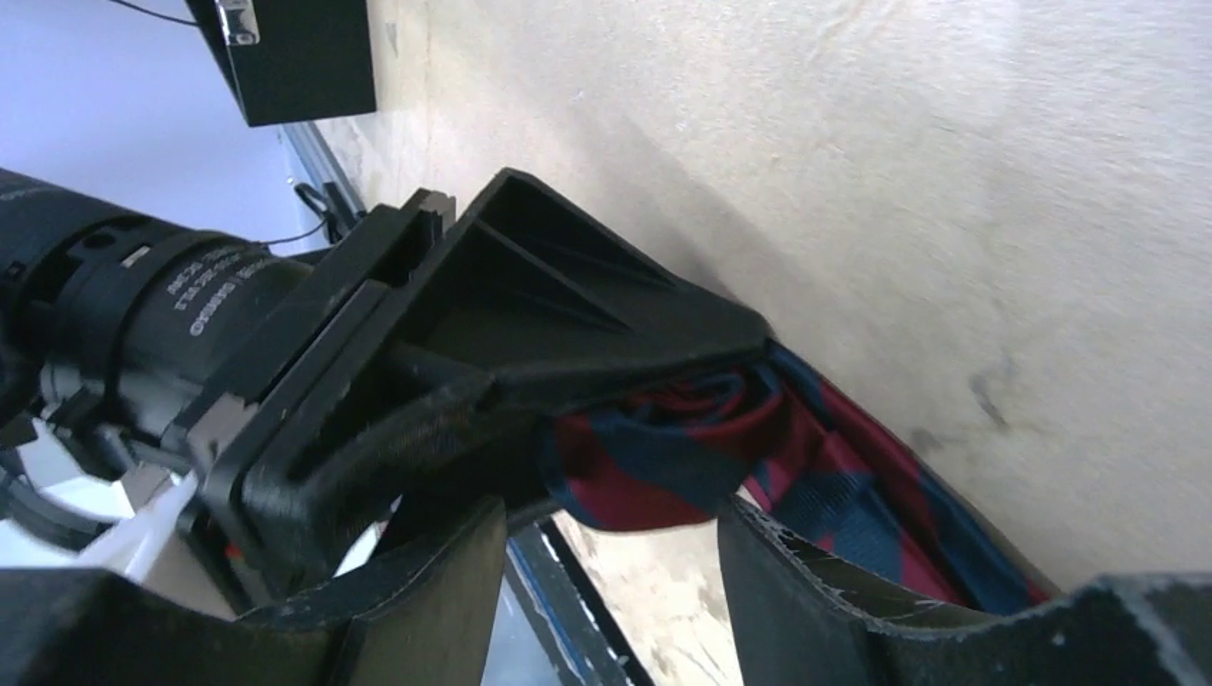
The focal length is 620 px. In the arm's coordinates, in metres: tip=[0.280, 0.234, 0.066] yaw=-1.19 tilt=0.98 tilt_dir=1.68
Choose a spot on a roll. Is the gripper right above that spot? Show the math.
Roll: pixel (661, 455)
Going straight down, the gripper lands at: (780, 418)
Error right in the picture ≈ -0.004 m
Error up in the picture ≈ 0.003 m
Picture right, in the arm's axes = (cos(yaw), sin(yaw)) = (cos(-1.19), sin(-1.19)) = (0.372, -0.928)
Picture up, in the arm's axes = (-sin(yaw), cos(yaw)) = (0.928, 0.372)
Move = error right × picture right + error up × picture up = -0.004 × (0.372, -0.928) + 0.003 × (0.928, 0.372) = (0.001, 0.005) m
Goal = tip + move = (0.280, 0.234) + (0.001, 0.005) = (0.281, 0.239) m
Length of the move = √(0.001² + 0.005²) = 0.005 m
Lined up (within 0.02 m)? 0.005 < 0.02, so yes
